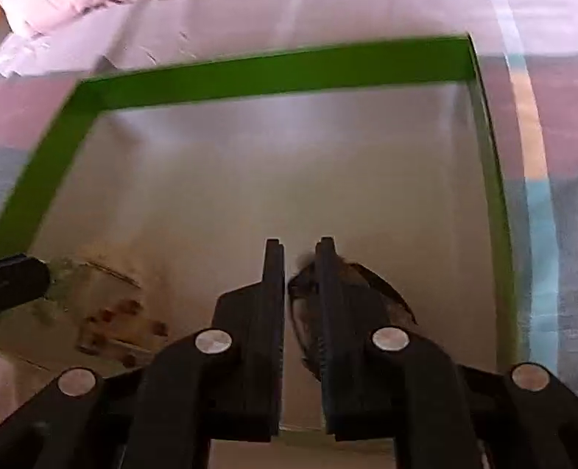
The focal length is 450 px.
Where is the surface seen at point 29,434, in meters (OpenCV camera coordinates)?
(-0.042, 0.036, 0.061)

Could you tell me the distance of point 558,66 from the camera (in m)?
0.278

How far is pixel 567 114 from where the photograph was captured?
254 mm

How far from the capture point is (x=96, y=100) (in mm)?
311

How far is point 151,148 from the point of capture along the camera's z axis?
0.341 m

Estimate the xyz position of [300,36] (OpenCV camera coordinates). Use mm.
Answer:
(10, -177, 380)

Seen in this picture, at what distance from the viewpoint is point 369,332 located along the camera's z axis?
8.8 centimetres

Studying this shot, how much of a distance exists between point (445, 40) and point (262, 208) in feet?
0.490

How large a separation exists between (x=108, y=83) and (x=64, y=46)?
30.1cm

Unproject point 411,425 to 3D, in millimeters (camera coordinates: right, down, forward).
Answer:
(18, 30, 63)

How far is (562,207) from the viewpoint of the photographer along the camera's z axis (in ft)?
0.740

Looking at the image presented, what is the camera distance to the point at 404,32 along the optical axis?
346mm

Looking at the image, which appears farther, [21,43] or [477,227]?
[21,43]

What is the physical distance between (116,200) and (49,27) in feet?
1.323

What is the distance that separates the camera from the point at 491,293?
0.215m

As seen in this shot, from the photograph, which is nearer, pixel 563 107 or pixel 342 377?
pixel 342 377

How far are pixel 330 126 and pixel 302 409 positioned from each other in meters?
0.179

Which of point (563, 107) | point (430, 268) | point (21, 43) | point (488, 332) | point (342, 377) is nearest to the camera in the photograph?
point (342, 377)

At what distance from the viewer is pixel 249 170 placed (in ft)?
0.997

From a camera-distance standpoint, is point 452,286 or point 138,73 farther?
point 138,73

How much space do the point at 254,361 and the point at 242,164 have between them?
0.238 m

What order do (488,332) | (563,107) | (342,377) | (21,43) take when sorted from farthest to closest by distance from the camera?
(21,43)
(563,107)
(488,332)
(342,377)

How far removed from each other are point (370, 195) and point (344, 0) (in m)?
0.241
